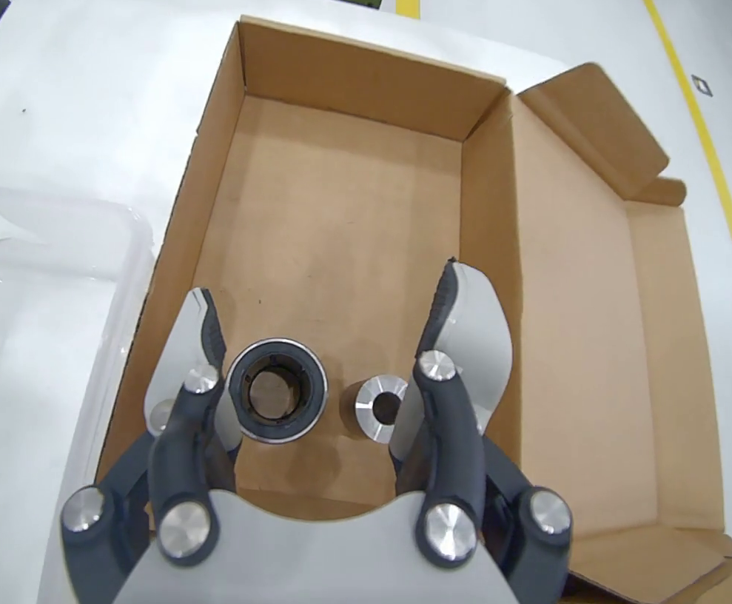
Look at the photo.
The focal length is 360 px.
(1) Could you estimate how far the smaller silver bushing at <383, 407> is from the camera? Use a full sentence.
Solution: The range from the camera to the smaller silver bushing at <383, 407> is 21 centimetres.
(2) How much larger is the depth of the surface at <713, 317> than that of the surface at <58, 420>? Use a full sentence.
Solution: The extra depth of the surface at <713, 317> over the surface at <58, 420> is 100 centimetres.
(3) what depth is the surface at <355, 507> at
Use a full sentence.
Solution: The range from the camera to the surface at <355, 507> is 23 centimetres.
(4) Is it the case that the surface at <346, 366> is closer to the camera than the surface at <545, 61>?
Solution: yes
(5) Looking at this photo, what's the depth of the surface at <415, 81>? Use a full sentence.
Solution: The surface at <415, 81> has a depth from the camera of 27 centimetres.
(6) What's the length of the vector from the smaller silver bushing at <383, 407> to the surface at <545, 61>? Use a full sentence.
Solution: The distance separating the smaller silver bushing at <383, 407> and the surface at <545, 61> is roughly 43 centimetres.
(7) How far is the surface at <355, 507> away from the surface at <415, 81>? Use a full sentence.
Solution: The distance of the surface at <355, 507> from the surface at <415, 81> is about 31 centimetres.
